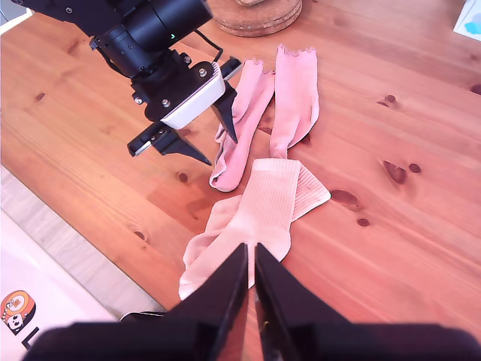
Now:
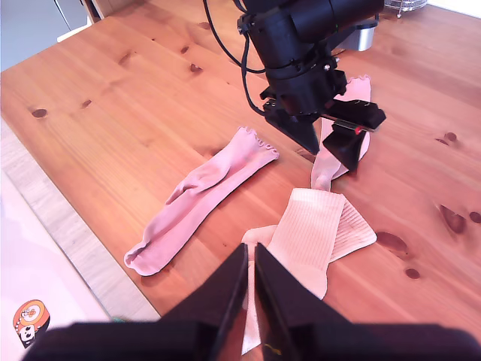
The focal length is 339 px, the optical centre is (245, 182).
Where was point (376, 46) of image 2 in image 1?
[319, 18]
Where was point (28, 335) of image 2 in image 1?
[16, 323]
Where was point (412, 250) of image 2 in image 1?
[362, 203]
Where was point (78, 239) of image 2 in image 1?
[51, 232]
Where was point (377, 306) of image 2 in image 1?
[335, 253]
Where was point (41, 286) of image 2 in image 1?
[23, 277]
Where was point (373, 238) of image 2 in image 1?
[328, 195]
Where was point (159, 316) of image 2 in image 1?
[142, 289]
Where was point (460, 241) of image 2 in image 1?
[402, 190]
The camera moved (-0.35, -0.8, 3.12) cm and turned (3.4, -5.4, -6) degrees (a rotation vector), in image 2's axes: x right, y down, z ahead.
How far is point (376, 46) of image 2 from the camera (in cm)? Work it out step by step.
Same point in image 1: (319, 18)
Lens distortion: small
Without the rotation = (319, 18) rotated by (-3.4, 5.4, 6) degrees = (367, 48)
Disparity in x = 367 - 376 = -9 px, too small to triangulate
Estimated depth ~ 61.6 cm
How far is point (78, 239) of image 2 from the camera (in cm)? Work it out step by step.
Same point in image 1: (51, 232)
Lens distortion: small
Without the rotation = (51, 232) rotated by (-3.4, 5.4, 6) degrees = (85, 232)
Disparity in x = 85 - 78 = 7 px, too small to triangulate
Estimated depth ~ 44.2 cm
